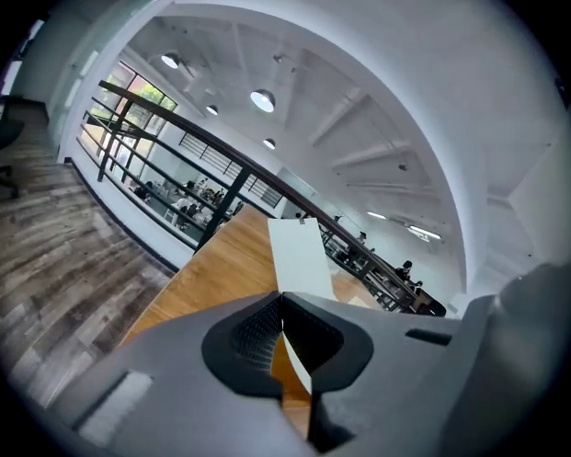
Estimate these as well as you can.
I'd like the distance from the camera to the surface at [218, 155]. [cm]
553 cm

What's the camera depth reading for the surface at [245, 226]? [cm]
47 cm

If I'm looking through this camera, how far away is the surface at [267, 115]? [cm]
461 cm

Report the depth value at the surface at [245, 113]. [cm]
456 cm

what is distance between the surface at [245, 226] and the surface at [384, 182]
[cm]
548 cm

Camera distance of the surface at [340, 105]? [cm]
266 cm

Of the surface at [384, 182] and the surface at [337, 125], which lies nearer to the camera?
the surface at [337, 125]

